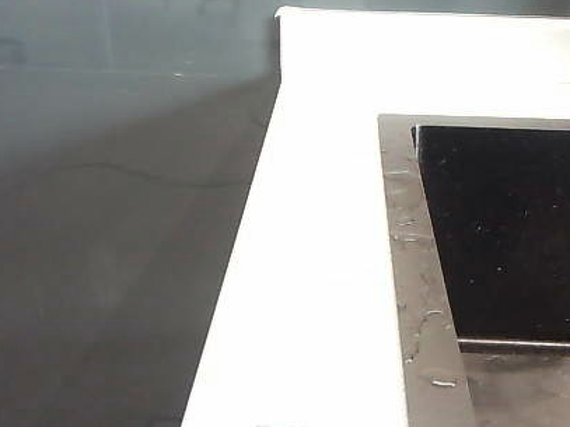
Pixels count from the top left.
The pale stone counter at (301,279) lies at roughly 30.8 centimeters from the camera.
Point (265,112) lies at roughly 64.0 centimeters from the camera.
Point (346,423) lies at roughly 22.6 centimeters from the camera.
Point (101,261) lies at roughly 74.1 centimeters from the camera.
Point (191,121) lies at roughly 64.9 centimeters from the camera.
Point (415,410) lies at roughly 22.9 centimeters from the camera.
